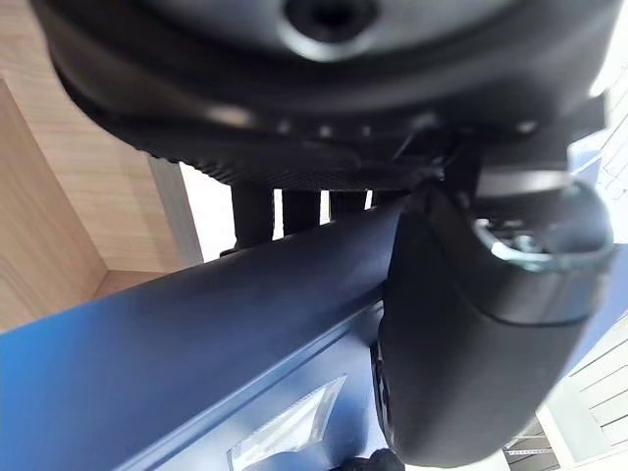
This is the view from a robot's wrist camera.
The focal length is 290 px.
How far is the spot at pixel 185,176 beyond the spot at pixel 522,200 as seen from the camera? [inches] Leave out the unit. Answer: 3.7
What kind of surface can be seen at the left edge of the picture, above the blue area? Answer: A light wood-grain surface
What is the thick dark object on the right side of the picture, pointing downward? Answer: A black gripper finger
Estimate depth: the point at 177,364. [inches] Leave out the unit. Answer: 2.4
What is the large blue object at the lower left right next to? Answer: A black gripper finger
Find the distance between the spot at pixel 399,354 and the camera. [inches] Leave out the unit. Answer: 2.5
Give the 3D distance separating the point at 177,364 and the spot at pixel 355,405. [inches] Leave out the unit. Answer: 2.7
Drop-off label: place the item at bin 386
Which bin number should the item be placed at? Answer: The item should be placed at bin 386.
